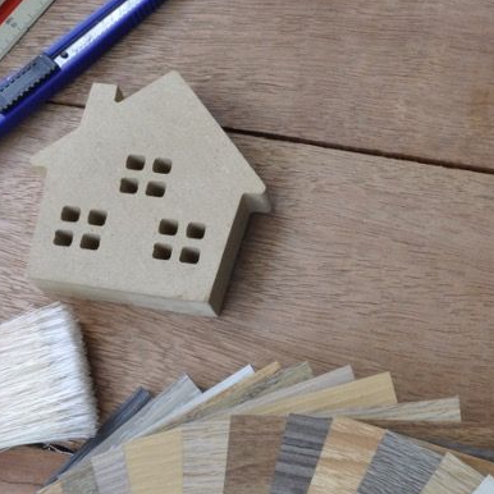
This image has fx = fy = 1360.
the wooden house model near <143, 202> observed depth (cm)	49.6
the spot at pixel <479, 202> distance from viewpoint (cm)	51.0
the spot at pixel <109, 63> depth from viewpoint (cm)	52.9
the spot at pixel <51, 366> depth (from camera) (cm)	48.6
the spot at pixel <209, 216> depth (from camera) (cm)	49.4
